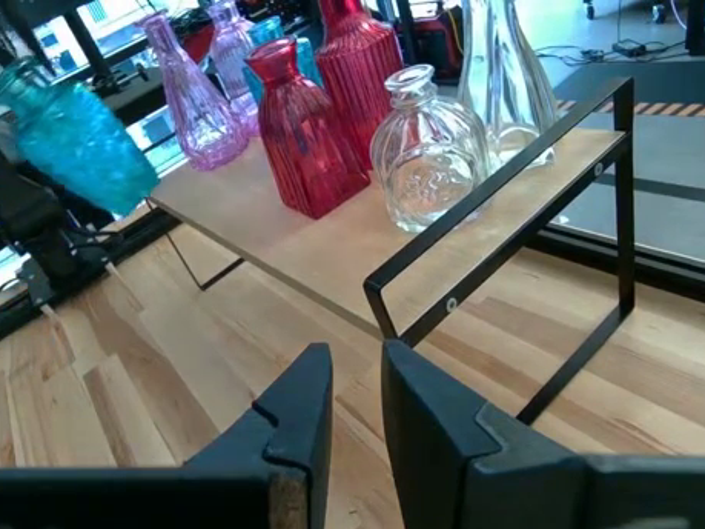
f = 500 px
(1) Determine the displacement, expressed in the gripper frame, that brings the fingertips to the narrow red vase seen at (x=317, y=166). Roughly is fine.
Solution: left by 0.00 m, up by 0.01 m, forward by 0.25 m
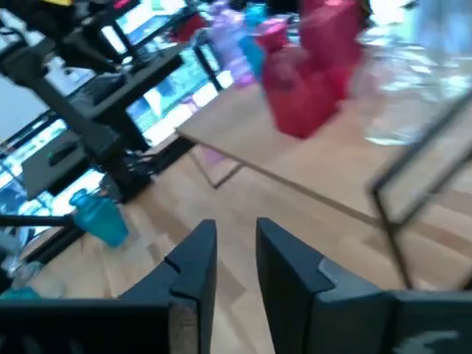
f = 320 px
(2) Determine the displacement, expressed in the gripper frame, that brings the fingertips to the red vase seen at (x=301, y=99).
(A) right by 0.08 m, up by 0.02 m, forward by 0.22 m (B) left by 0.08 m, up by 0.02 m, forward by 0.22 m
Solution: (A)
